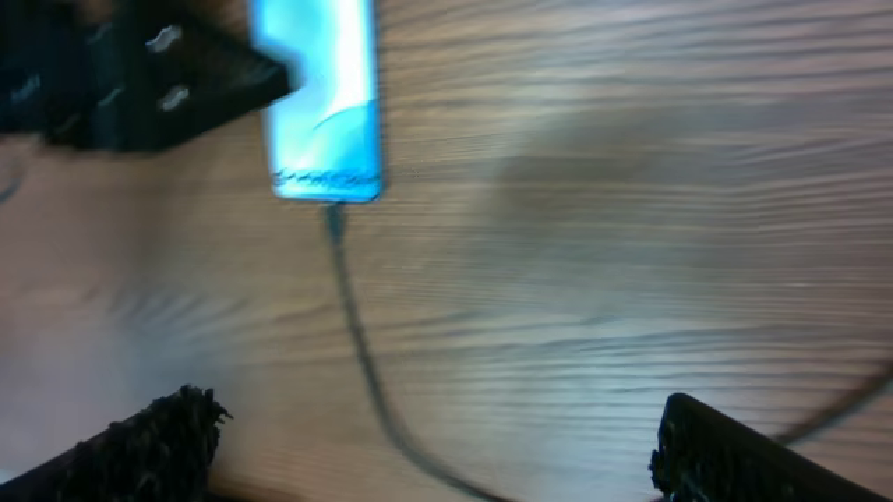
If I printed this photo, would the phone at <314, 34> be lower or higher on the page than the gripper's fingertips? In the photo, the phone at <314, 34> appears higher than the gripper's fingertips.
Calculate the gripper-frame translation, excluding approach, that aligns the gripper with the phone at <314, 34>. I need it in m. Approximately 0.073 meters left and 0.076 meters up.
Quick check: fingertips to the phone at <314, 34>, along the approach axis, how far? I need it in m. Close to 0.205 meters.
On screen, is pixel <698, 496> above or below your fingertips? Pixel <698, 496> appears below the fingertips in the image.
